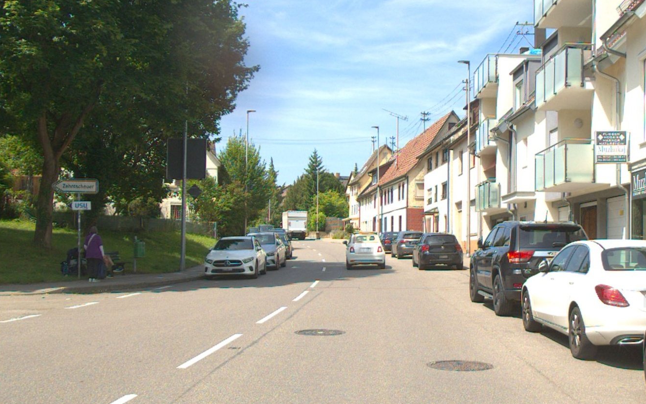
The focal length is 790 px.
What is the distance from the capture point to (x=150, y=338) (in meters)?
11.7

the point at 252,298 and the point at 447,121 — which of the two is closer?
the point at 252,298

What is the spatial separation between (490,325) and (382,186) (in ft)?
188

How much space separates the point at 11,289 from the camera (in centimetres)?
2149

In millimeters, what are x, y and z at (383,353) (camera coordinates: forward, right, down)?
(10281, 794, 1901)

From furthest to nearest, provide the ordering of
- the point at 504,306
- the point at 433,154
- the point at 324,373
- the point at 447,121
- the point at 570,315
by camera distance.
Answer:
the point at 447,121
the point at 433,154
the point at 504,306
the point at 570,315
the point at 324,373

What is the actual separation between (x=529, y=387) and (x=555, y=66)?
18847mm

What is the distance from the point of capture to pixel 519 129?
3250cm

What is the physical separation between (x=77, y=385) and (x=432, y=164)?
4989 cm

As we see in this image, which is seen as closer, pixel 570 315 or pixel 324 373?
pixel 324 373

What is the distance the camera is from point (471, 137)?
4402 cm

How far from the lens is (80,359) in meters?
9.70

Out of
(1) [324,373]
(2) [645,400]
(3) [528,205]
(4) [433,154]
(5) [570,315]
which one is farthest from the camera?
(4) [433,154]

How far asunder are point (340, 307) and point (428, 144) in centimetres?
4706

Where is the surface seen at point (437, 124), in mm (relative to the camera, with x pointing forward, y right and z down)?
(65442, 9564, -6172)

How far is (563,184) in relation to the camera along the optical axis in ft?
78.4

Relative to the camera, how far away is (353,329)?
507 inches

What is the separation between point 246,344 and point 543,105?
18055 mm

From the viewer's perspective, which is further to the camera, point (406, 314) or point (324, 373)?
point (406, 314)

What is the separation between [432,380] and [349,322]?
5.65 meters

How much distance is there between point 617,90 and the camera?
22971mm

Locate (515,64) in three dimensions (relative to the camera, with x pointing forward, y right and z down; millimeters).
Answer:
(36156, 8928, -6085)

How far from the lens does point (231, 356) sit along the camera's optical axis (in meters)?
9.99
